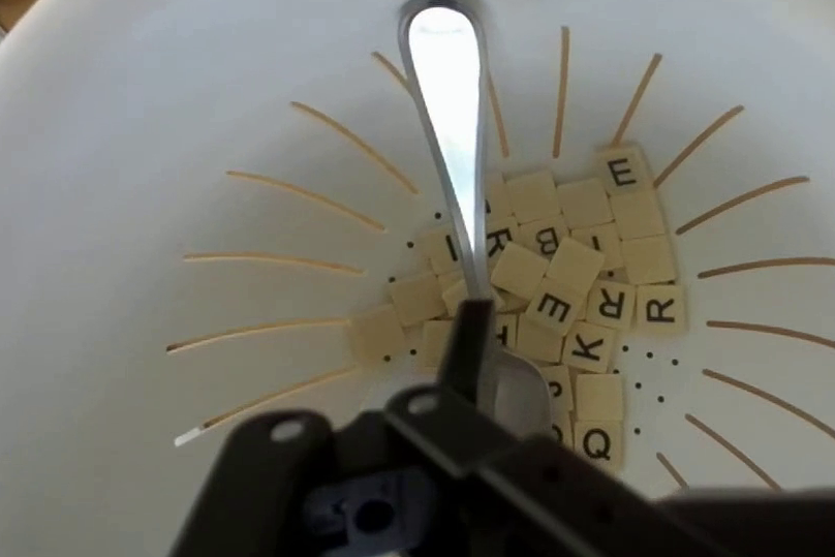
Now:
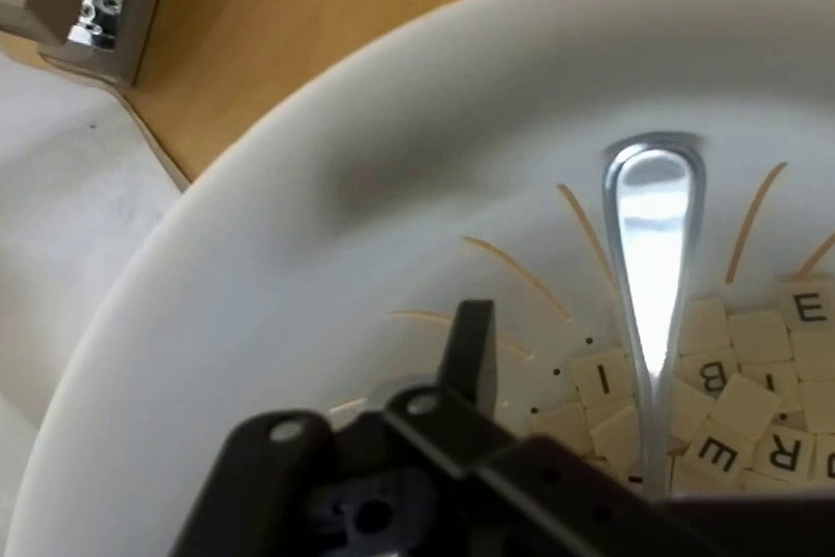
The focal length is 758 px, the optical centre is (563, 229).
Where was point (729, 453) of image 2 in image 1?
[563, 306]
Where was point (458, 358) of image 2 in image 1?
on the gripper
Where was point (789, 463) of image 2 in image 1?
[615, 312]
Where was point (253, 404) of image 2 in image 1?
[105, 235]
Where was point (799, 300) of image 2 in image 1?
[612, 166]
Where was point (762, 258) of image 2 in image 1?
[580, 133]
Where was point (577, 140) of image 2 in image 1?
[370, 2]
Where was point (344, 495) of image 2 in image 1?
on the gripper
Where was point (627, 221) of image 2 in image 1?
[428, 79]
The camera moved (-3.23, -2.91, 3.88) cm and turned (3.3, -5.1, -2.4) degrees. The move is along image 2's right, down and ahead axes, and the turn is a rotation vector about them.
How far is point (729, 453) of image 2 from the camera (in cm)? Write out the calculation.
Same point in image 1: (563, 306)
Lens distortion: small
With the camera's turn undone = (563, 306) rotated by (-3.3, 5.1, 2.4) degrees = (627, 352)
Parallax in x = 627 - 729 = -102 px
Pixels from centre = 627 - 563 = 64 px
Depth = (focal length · move right - pixels from centre · move ahead) / parallax = (758 · (-3.23) - 64 · 3.88) / (-102) = (-2448.34 - 248.32) / (-102) = -2696.66 / (-102) = 26.4 cm
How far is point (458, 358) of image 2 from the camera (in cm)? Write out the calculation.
Same point in image 1: it moves with the camera, so can't triangulate
Depth by eye ≈ 13.0 cm
